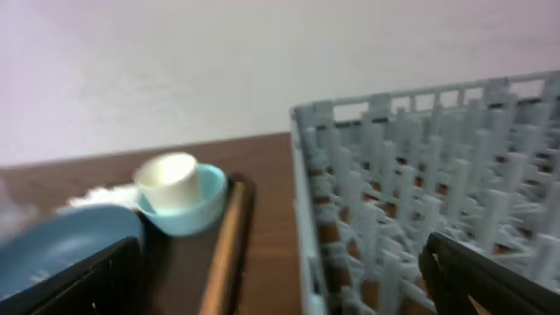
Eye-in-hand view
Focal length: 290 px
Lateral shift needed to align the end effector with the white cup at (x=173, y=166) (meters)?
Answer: 0.139 left
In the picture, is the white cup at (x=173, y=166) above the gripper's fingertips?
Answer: yep
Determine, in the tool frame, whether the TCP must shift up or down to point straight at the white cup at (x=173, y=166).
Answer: down
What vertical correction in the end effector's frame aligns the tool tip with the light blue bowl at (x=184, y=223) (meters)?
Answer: 0.151 down
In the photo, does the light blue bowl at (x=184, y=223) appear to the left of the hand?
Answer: yep
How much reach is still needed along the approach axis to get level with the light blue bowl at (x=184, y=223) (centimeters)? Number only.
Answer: 21.3
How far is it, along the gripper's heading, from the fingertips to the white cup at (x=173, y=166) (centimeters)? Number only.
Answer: 26.3
